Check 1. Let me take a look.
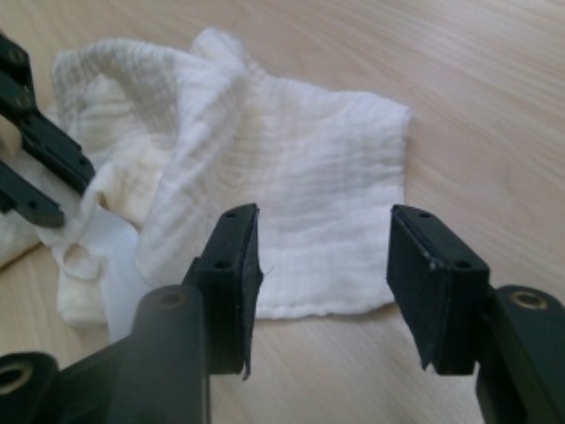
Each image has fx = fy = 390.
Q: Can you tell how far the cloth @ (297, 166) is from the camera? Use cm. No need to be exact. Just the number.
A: 18
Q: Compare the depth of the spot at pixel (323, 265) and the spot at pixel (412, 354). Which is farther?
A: spot at pixel (323, 265)
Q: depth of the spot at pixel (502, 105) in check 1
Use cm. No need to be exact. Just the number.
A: 18
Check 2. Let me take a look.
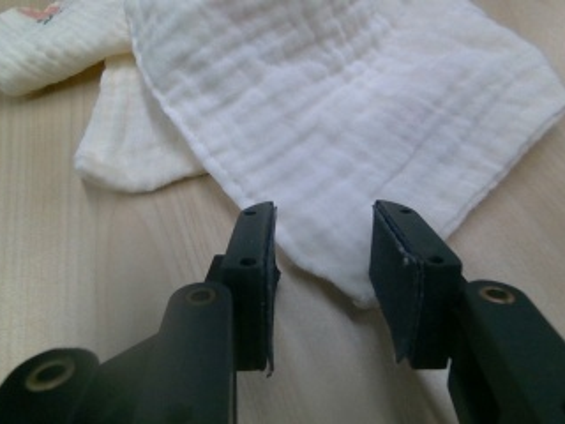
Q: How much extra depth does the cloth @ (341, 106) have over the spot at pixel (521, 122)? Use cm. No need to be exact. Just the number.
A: 2
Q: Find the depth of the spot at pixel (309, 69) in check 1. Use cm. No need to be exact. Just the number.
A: 23
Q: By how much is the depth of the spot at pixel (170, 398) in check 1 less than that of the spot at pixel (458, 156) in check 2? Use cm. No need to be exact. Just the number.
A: 6
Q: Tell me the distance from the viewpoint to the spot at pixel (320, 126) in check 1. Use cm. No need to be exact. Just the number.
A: 19
